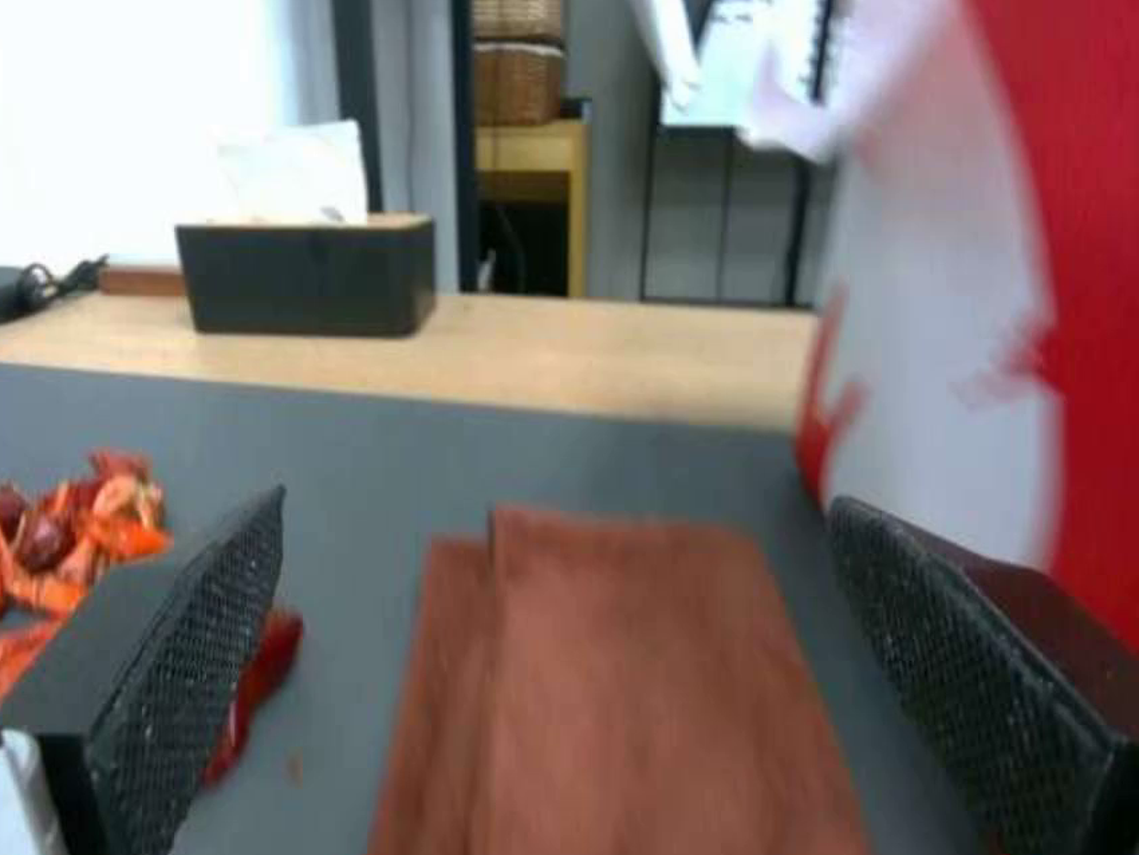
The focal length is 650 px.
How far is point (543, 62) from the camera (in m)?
2.19
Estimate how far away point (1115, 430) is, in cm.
15.5
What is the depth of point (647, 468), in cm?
40.0
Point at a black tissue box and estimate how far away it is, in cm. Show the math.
Pixel: (261, 279)
Endpoints: (184, 275), (433, 275)
Size in the image = 433 - 184 = 249 px
Real size: about 23.6 cm
Distance = focal length * real size / size in the image = 650 * 23.6 / 249 = 61.6 cm
